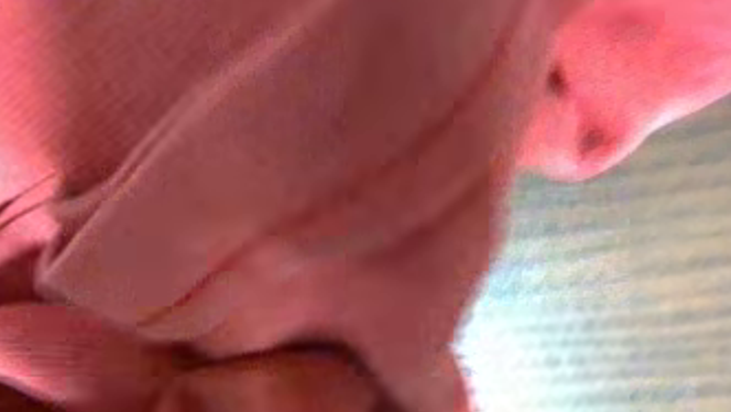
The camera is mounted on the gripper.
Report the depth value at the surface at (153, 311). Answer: ~9.5cm
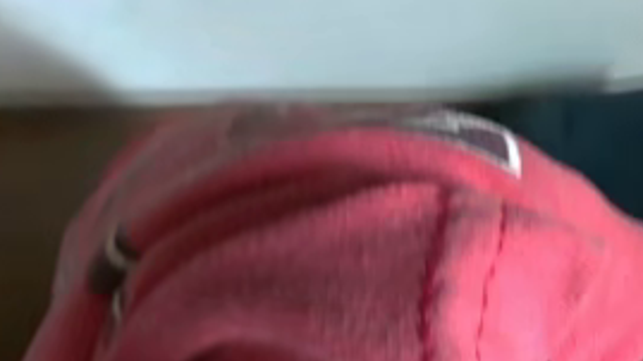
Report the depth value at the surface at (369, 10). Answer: ~68.3cm
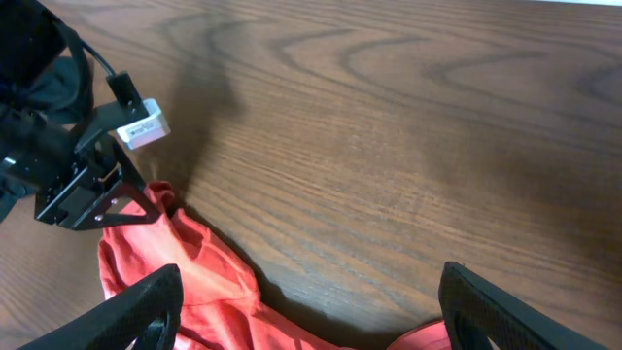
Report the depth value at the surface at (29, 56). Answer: ~23.8cm
